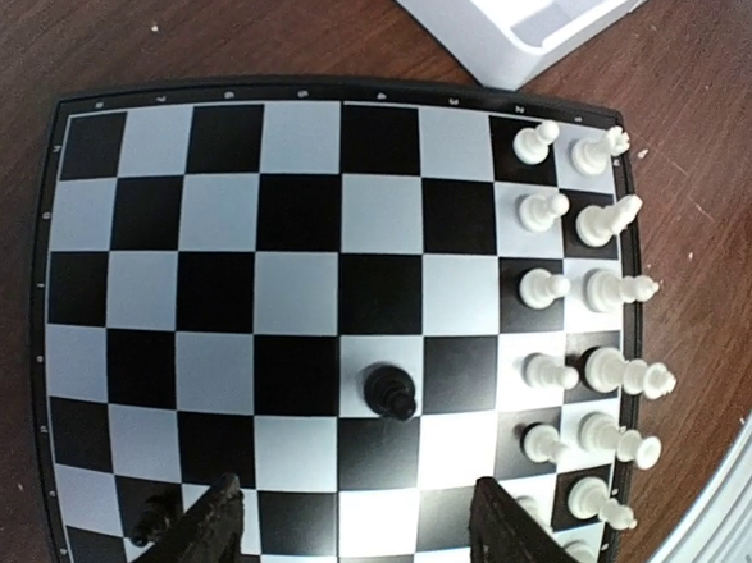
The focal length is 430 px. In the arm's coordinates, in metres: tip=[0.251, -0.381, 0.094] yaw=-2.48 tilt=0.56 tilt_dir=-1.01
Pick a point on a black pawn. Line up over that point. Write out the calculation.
Black pawn: pixel (388, 385)
Where the gripper would land: (346, 435)
Gap right in the picture ≈ 0.015 m
Gap up in the picture ≈ 0.021 m
Picture right, in the arm's axes = (cos(yaw), sin(yaw)) = (cos(-2.48), sin(-2.48)) = (-0.789, -0.614)
Picture up, in the arm's axes = (-sin(yaw), cos(yaw)) = (0.614, -0.789)
Move = gap right × picture right + gap up × picture up = 0.015 × (-0.789, -0.614) + 0.021 × (0.614, -0.789) = (0.001, -0.026) m
Target = tip + move = (0.251, -0.381) + (0.001, -0.026) = (0.252, -0.407) m
Distance to move = √(0.001² + (-0.026)²) = 0.026 m
Lined up to begin with (within 0.02 m)? 0.026 ≥ 0.02, so no
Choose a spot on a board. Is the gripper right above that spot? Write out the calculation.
Board: pixel (253, 238)
Where the gripper would land: (346, 435)
Gap right in the picture ≈ -0.037 m
Gap up in the picture ≈ 0.077 m
Picture right, in the arm's axes = (cos(yaw), sin(yaw)) = (cos(-2.48), sin(-2.48)) = (-0.789, -0.614)
Picture up, in the arm's axes = (-sin(yaw), cos(yaw)) = (0.614, -0.789)
Move = gap right × picture right + gap up × picture up = -0.037 × (-0.789, -0.614) + 0.077 × (0.614, -0.789) = (0.076, -0.038) m
Target = tip + move = (0.251, -0.381) + (0.076, -0.038) = (0.327, -0.419) m
Distance to move = √(0.076² + (-0.038)²) = 0.085 m
Lined up (within 0.02 m)? 0.085 ≥ 0.02, so no
